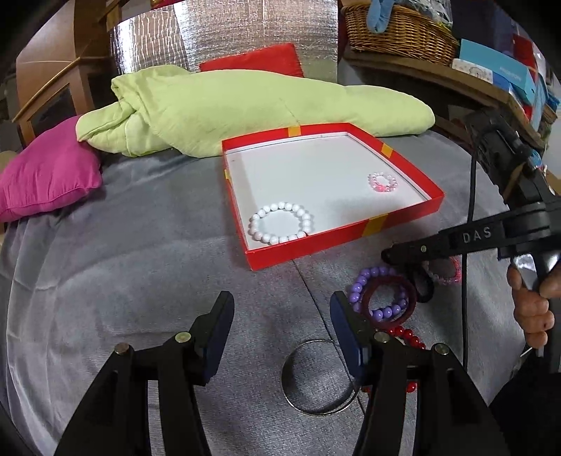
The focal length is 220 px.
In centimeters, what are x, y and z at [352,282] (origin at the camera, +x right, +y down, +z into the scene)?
(6.6, 3.8, 18.6)

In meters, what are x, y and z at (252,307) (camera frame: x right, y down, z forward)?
(-0.024, 0.058, 0.178)

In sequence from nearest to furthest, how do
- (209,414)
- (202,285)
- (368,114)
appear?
(209,414)
(202,285)
(368,114)

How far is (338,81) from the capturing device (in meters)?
0.849

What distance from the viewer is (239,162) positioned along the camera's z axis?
33.9 cm

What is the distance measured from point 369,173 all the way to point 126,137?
0.445m

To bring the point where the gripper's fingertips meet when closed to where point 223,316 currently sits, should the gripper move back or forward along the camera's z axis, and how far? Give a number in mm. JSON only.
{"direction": "back", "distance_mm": 31}

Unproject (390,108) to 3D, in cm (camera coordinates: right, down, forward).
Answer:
(26.0, -31.1, 38.7)

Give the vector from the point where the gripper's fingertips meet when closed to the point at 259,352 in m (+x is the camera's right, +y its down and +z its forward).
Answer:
(-0.016, 0.052, 0.020)

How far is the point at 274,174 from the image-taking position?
1.009ft

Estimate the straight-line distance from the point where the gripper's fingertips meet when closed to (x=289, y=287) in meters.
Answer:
0.061

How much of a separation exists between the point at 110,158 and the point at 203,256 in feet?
1.296

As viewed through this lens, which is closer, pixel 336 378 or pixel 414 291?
pixel 336 378

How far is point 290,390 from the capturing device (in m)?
0.130

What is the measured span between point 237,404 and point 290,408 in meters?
0.039

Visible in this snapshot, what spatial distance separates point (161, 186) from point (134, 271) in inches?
7.19

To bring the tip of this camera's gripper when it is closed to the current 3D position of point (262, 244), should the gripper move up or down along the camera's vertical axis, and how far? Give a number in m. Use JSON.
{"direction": "up", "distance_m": 0.030}

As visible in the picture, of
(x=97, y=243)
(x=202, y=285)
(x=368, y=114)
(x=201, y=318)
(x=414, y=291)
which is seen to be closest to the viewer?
(x=201, y=318)

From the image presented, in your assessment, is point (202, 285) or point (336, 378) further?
point (202, 285)

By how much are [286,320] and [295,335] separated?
0.015 meters

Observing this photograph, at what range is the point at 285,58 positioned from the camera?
0.665 meters

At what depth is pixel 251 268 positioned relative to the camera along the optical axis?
0.203 meters

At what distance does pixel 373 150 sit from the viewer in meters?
0.346

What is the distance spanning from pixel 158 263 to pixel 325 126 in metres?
0.382

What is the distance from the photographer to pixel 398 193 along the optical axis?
0.866 ft

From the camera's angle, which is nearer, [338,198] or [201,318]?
[201,318]

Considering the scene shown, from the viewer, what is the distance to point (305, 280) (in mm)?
193
